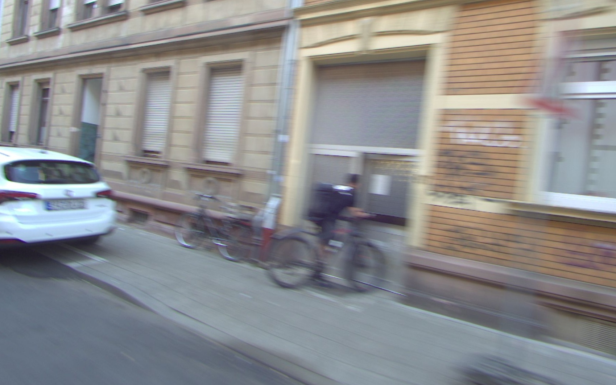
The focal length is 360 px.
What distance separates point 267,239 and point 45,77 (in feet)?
31.5

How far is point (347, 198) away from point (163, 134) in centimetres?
511

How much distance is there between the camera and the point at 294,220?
20.3ft

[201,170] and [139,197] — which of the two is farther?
[139,197]

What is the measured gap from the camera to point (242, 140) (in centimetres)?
670

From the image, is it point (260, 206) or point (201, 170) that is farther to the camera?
point (201, 170)

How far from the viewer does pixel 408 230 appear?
529 cm

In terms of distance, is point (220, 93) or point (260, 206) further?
point (220, 93)

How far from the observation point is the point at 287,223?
6.06m

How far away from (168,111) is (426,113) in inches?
217

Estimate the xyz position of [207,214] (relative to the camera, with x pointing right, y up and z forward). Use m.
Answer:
(-1.94, -0.40, 6.93)

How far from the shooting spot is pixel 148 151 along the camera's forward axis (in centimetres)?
859

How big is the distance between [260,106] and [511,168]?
13.7ft

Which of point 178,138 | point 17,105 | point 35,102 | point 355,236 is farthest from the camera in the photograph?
point 17,105

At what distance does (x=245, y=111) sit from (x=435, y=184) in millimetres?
3693

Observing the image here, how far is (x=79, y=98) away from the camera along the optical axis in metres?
9.98

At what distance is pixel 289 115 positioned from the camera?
20.2 ft

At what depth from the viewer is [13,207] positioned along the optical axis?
15.0 ft

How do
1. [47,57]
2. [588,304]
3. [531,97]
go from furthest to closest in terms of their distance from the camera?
[47,57]
[588,304]
[531,97]

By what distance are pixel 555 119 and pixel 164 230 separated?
710 centimetres

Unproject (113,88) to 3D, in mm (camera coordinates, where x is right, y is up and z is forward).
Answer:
(-4854, 2505, 9031)

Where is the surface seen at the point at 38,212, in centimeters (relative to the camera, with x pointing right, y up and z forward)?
(-353, -26, 474)

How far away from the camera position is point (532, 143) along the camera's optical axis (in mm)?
4292
